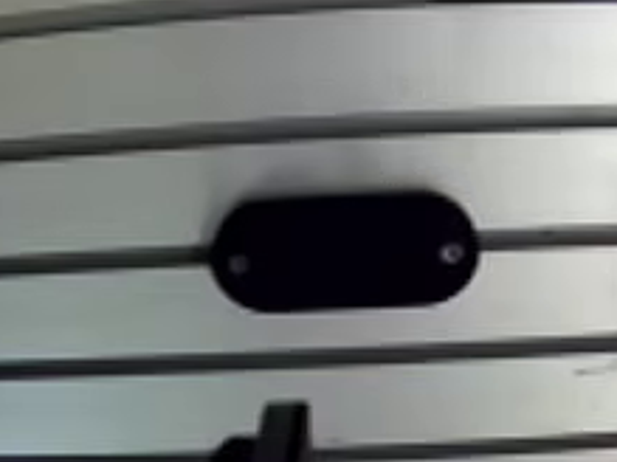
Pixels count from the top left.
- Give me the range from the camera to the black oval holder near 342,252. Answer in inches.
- Its depth is about 16 in.
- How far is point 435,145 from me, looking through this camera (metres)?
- The depth is 0.41 m.
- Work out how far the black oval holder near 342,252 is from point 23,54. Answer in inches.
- Close to 6 in.
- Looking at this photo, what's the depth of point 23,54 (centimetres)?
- Around 40 cm.
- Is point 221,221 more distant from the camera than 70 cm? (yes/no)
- no
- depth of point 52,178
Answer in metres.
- About 0.42 m from the camera.
